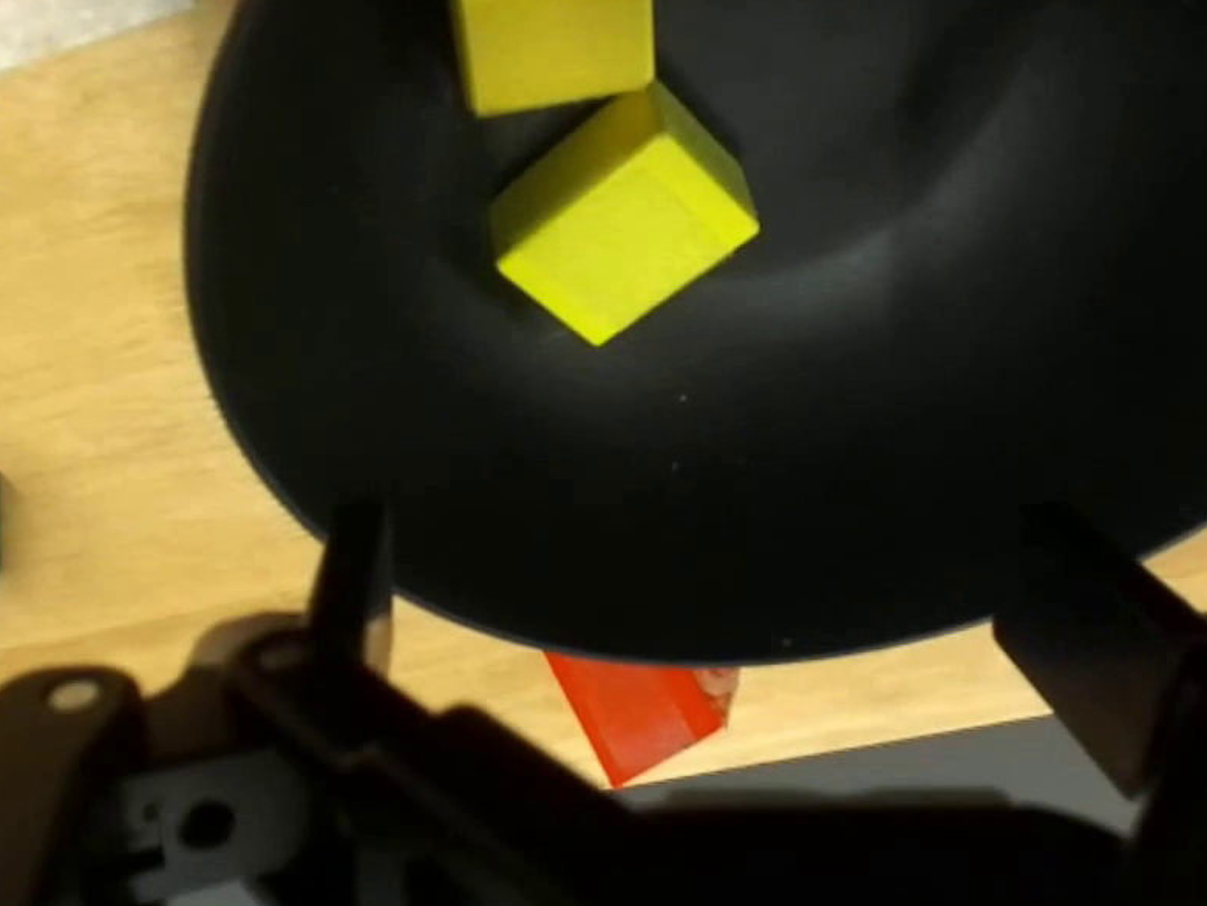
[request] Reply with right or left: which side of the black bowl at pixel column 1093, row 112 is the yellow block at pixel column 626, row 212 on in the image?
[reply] Left.
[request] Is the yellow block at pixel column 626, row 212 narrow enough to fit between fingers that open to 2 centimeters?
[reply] No.
